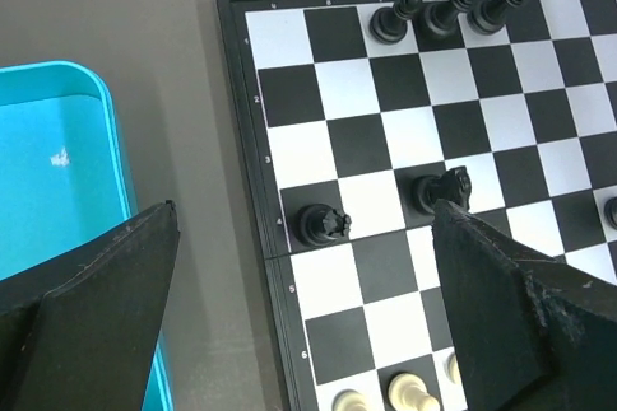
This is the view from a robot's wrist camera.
Input: Suppose the planner mirrors the frame horizontally. Which side, right or left, holds the board at (x=546, y=104)?
Output: left
Input: If the camera were rotated 180 degrees about its viewing axis, would the black pawn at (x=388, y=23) appear to the right of the gripper?
Output: no
